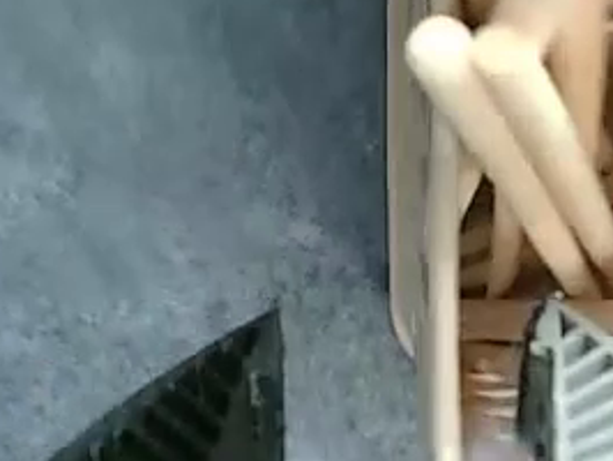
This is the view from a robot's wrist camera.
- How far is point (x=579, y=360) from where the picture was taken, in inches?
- 4.6 inches, roughly.
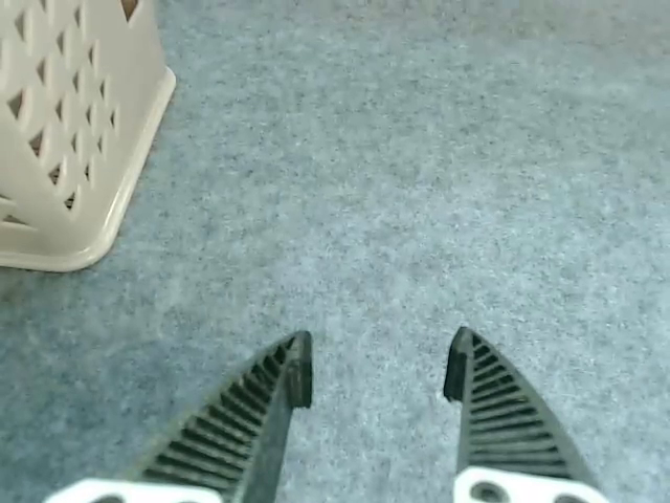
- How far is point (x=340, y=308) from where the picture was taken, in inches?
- 8.2 inches, roughly.
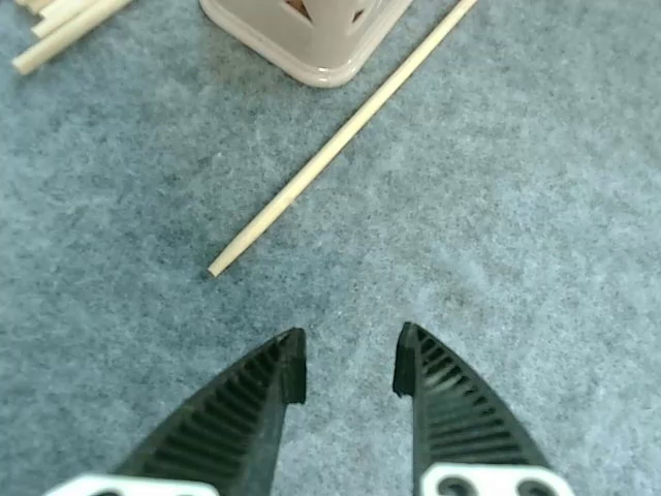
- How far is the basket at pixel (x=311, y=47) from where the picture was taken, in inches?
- 6.9 inches, roughly.
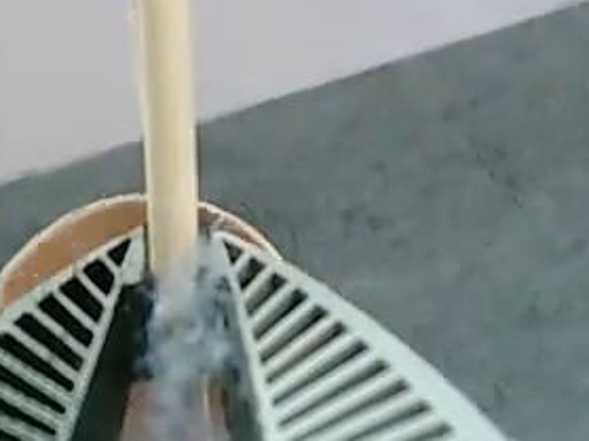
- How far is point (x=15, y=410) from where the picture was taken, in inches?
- 3.9 inches, roughly.
